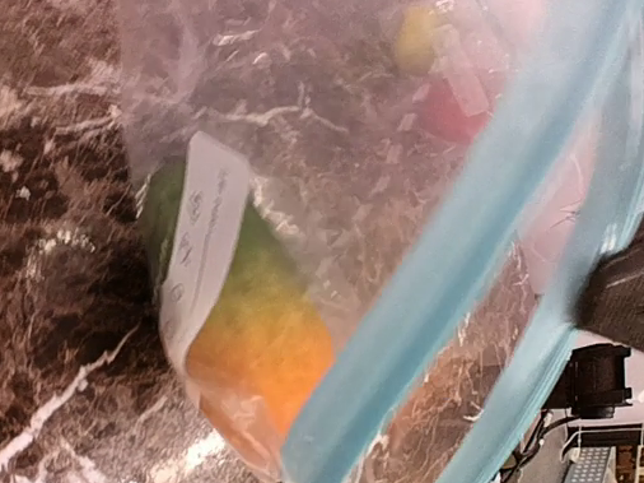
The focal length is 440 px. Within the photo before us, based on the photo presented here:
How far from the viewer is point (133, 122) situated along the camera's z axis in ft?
0.65

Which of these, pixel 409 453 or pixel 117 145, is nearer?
pixel 117 145

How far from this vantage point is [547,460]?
0.58m

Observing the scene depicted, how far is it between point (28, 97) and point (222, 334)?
0.476 ft

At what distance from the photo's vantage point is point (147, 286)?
188mm

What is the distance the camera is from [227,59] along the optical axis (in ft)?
0.82

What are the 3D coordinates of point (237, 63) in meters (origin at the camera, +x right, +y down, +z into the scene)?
(-0.051, -0.112, 0.255)

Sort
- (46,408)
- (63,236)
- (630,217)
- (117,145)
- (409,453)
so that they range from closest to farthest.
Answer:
(630,217), (46,408), (63,236), (117,145), (409,453)

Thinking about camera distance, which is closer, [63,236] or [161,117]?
[63,236]

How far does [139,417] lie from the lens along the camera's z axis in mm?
170

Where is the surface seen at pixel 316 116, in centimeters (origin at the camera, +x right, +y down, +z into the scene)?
(-0.3, -8.4, 28.7)

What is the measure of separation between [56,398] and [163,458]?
58 millimetres

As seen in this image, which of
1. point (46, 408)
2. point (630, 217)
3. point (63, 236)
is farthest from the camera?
point (63, 236)

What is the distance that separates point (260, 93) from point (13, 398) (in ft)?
0.71

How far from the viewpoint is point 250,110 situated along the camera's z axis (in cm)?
25.4

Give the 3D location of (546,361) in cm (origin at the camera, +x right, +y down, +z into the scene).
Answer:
(5.3, 2.7, 9.1)

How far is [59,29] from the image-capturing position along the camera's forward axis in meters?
0.17

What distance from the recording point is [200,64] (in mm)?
236

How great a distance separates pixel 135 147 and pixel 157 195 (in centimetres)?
2.8

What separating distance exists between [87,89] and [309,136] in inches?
5.65

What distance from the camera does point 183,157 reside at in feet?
0.69

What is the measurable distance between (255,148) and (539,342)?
198 mm

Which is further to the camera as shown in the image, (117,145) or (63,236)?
(117,145)
